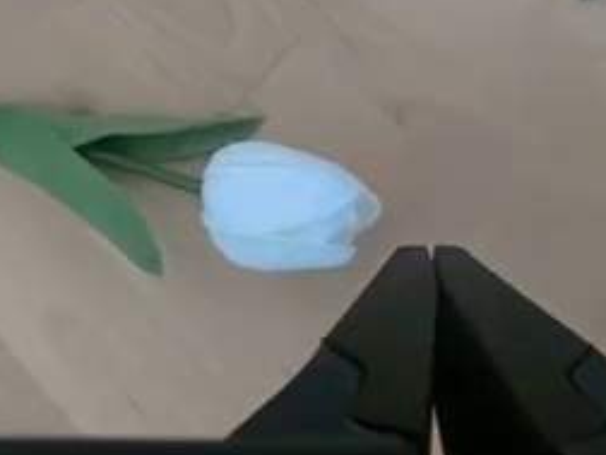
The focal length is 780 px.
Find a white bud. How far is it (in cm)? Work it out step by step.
Position in the image: (289, 213)
Opposite edges: (201, 187), (359, 235)
Apparent size = √((359 - 201)² + (235 - 187)²) = 165 px
Physical size ≈ 4.4 cm
Depth = focal length × physical size / apparent size = 780 × 4.4 / 165 = 20.8 cm
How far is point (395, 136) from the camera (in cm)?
22.0
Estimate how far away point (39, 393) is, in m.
0.252
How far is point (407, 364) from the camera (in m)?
0.070
